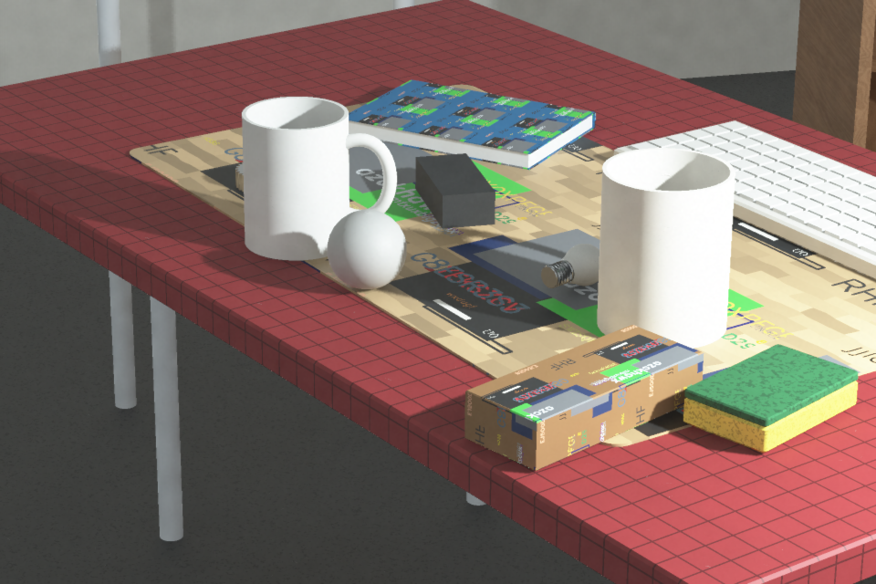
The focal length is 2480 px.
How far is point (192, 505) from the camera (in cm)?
303.4
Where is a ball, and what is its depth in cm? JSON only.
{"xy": [367, 249], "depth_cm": 173.4}
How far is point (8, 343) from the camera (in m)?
3.482
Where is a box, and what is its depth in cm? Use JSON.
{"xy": [581, 396], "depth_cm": 152.5}
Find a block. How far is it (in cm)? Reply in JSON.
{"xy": [454, 191], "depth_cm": 188.0}
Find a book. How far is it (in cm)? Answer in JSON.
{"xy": [471, 123], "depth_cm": 206.6}
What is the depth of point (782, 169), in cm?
196.0
